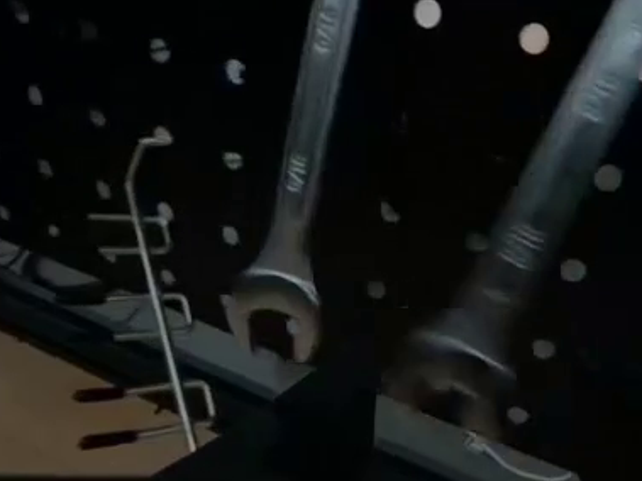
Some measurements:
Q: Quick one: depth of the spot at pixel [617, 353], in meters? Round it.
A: 0.17 m.
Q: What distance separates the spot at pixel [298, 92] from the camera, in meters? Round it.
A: 0.15 m.
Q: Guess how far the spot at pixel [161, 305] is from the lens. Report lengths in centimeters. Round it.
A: 26 cm.
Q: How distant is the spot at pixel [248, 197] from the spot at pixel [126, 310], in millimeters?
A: 103 mm.
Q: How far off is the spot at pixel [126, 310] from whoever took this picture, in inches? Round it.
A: 11 in.
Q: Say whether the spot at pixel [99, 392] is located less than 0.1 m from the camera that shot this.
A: No.
